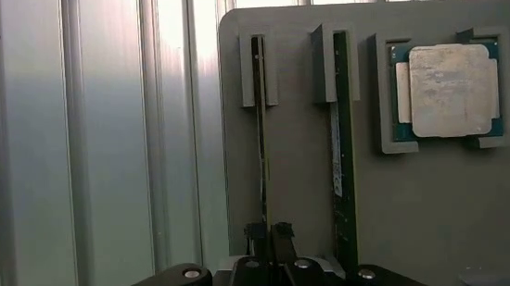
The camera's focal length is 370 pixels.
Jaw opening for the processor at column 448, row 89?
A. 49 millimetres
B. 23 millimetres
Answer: A
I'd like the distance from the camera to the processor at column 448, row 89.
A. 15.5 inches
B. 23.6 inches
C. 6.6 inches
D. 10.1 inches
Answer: C
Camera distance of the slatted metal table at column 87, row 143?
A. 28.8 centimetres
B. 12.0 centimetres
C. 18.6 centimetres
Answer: C
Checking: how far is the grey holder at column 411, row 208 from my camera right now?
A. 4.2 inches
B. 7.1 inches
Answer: B
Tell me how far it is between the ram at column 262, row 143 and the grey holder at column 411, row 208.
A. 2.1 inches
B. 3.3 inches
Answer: B
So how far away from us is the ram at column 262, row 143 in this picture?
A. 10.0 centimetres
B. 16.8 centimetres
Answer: B
